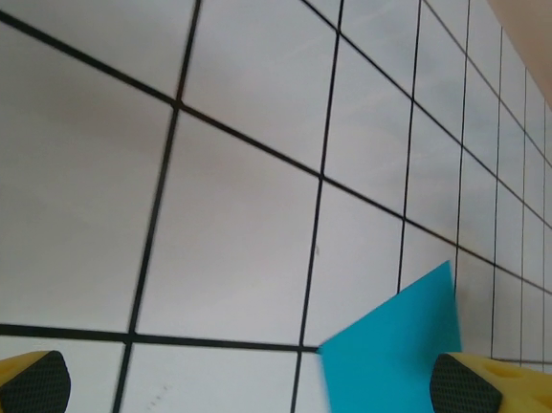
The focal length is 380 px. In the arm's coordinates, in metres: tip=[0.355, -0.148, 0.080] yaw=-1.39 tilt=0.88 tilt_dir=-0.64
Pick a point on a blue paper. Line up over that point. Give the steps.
Blue paper: pixel (378, 362)
Spot straight below the gripper: (128, 332)
Gap right in the image: about 0.177 m
Gap up in the image: about -0.040 m
Image right, in the arm's axes = (cos(yaw), sin(yaw)) = (cos(-1.39), sin(-1.39)) = (0.180, -0.984)
Image up, in the arm's axes = (-sin(yaw), cos(yaw)) = (0.984, 0.180)
Move = gap right * image right + gap up * image up = 0.177 * (0.180, -0.984) + (-0.040) * (0.984, 0.180) = (-0.007, -0.181) m
Target = tip + move = (0.355, -0.148) + (-0.007, -0.181) = (0.348, -0.329) m
Distance to move = sqrt((-0.007)^2 + (-0.181)^2) = 0.181 m
Already lined up (within 0.02 m)? 0.181 >= 0.02, so no
